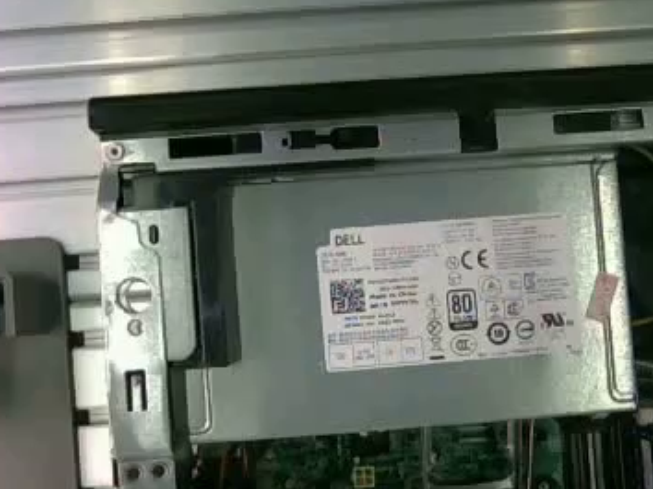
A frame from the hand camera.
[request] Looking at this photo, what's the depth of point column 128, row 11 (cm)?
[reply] 39.0 cm
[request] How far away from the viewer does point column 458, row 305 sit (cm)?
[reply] 22.0 cm
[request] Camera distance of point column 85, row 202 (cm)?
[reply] 38.0 cm
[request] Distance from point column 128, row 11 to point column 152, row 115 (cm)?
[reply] 20.8 cm
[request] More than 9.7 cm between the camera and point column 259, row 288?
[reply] yes
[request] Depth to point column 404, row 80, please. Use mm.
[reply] 213 mm
